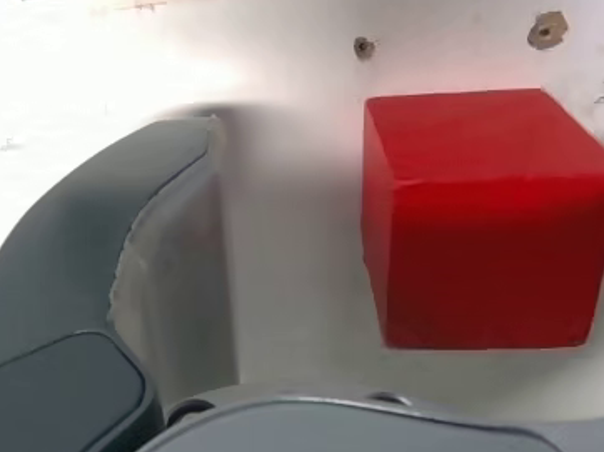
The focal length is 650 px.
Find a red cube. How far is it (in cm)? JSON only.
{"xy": [493, 199], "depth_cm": 11.3}
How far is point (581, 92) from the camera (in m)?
0.143
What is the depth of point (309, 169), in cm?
15.8
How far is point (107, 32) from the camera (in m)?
0.145
